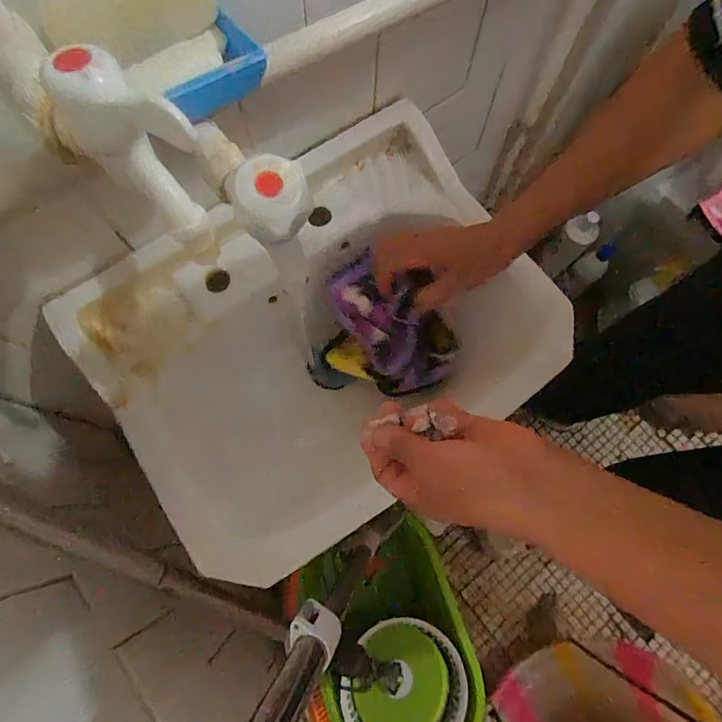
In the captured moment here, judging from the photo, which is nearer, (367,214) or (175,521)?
(175,521)

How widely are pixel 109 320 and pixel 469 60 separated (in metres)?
0.518

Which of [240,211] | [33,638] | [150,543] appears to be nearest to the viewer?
[240,211]

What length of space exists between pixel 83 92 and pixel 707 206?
0.977 meters

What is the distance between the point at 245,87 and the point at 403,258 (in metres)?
0.216

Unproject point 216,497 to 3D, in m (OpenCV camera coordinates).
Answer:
(-0.147, 0.138, 0.458)

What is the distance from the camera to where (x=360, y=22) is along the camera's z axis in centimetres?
35.2

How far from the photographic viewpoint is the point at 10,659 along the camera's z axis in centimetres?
31.2

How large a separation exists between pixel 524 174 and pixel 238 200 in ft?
2.412

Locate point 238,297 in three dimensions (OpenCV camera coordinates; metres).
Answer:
(-0.133, -0.069, 0.492)

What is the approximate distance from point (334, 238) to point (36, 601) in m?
0.430

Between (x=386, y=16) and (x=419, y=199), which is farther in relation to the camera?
(x=419, y=199)

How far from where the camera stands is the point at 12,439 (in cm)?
48.2

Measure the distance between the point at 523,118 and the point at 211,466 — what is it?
2.307ft

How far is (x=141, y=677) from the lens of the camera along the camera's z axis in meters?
0.402

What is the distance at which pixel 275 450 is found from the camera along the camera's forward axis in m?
0.506

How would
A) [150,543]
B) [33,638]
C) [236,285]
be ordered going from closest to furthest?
1. [33,638]
2. [150,543]
3. [236,285]

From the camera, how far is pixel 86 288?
0.463 meters

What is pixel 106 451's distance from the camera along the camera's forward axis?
0.646 metres

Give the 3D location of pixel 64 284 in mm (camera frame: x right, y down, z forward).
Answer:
(-293, -75, 446)

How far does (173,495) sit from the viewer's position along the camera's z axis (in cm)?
44.2

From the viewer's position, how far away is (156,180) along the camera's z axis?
215 mm

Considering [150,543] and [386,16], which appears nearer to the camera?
[386,16]
